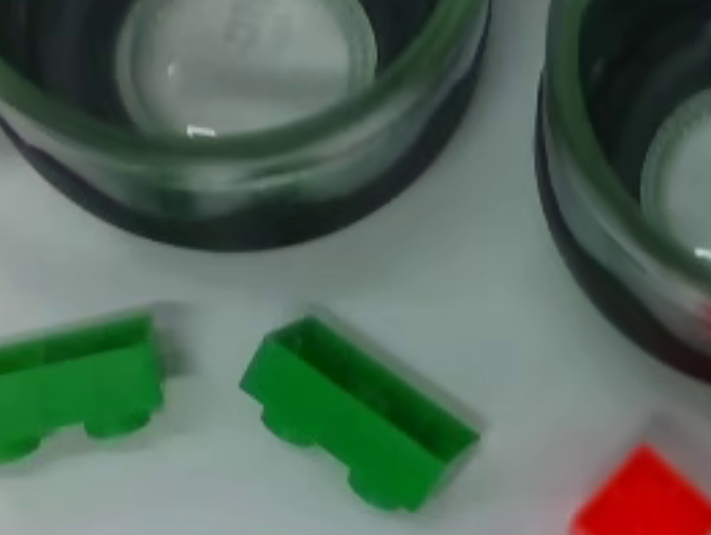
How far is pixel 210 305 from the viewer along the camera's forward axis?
25.0cm

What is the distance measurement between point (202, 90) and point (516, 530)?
0.084m

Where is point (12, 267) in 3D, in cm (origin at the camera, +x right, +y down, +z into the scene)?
(-5.1, 0.0, 25.3)

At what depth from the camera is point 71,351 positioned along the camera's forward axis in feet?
0.778

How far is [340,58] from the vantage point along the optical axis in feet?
0.859

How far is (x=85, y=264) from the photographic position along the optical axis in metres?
0.253

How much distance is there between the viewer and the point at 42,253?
25.4 centimetres

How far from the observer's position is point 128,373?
233 millimetres

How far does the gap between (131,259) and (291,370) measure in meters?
0.037

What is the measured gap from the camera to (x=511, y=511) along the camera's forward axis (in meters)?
0.238

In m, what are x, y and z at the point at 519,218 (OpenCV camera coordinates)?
(0.025, -0.008, 0.252)

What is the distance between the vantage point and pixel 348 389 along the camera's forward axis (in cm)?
23.1

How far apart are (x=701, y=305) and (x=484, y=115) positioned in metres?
0.067

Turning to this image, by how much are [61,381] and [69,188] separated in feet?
0.089

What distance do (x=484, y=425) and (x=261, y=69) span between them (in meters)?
0.067

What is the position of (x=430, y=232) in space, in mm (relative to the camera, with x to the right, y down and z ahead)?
(11, -5, 252)

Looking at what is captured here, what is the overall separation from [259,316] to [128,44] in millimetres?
49

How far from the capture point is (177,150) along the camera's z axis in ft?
0.682
